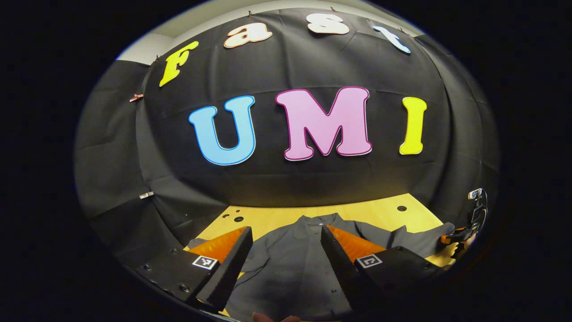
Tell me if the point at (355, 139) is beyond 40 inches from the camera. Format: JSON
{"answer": false}
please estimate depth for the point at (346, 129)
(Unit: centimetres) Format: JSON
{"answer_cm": 48.4}
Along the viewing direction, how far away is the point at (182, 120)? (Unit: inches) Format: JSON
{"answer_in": 21.7}
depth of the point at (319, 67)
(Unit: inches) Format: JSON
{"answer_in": 16.2}
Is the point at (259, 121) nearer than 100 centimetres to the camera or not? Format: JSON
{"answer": true}
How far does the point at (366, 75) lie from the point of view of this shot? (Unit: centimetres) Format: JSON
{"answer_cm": 38.5}
